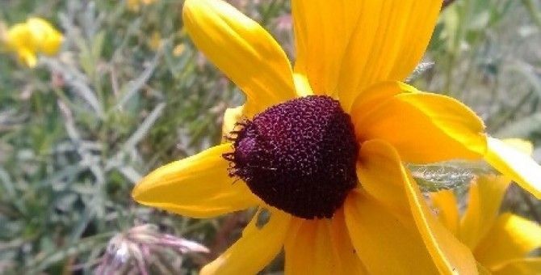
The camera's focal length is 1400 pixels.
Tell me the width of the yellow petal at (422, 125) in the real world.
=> 0.8 centimetres
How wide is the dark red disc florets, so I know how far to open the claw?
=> 1.5 centimetres
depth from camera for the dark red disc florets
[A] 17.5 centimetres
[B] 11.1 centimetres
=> A
